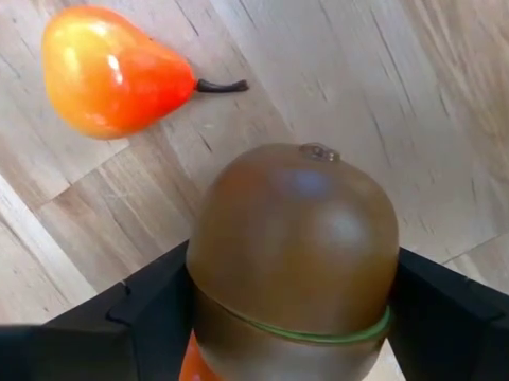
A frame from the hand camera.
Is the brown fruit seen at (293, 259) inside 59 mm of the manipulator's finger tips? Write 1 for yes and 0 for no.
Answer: 1
